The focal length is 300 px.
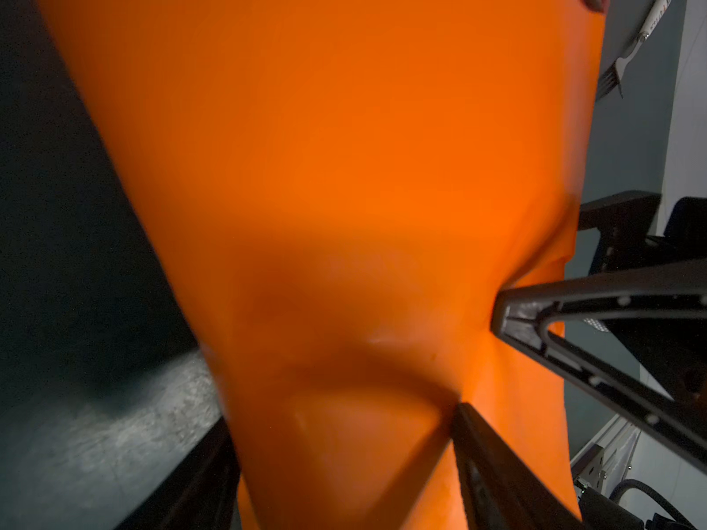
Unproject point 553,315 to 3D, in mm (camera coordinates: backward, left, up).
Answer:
(-102, -67, -16)

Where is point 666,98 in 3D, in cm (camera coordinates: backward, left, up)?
(-42.2, -44.5, 22.2)

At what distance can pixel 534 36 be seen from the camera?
65mm

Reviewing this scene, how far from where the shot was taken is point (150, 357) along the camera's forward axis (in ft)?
0.36

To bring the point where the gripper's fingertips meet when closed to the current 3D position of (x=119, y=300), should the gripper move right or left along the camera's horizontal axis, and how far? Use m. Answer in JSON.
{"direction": "left", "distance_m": 0.079}

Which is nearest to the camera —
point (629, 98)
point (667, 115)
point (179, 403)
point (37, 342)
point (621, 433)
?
point (37, 342)

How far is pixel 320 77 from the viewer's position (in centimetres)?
4.6

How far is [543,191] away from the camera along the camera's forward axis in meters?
0.08

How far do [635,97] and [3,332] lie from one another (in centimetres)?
55.9

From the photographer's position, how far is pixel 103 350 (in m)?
0.10

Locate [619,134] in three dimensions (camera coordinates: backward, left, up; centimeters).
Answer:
(-34.3, -30.7, 14.1)

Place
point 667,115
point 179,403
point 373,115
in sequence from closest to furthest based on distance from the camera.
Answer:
point 373,115 → point 179,403 → point 667,115

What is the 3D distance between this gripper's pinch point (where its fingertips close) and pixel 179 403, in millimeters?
70

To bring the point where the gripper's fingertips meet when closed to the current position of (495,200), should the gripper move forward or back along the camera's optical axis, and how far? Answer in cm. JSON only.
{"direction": "back", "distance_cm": 2.5}

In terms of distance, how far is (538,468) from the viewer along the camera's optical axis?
128 mm

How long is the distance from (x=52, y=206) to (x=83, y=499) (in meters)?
0.10

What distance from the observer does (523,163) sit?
7.2 centimetres

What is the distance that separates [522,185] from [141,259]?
123mm

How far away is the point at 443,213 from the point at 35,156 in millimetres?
118

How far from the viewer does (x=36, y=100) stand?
3.32 inches

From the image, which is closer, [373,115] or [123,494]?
[373,115]

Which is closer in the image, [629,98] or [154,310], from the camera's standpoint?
[154,310]

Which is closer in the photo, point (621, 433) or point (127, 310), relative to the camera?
point (127, 310)

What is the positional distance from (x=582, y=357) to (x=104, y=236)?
6.20 inches

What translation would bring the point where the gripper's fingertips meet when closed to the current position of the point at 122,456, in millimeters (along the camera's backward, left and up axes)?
(-14, 83, -18)

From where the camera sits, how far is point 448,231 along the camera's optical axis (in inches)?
2.53

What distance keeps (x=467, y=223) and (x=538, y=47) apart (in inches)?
1.60
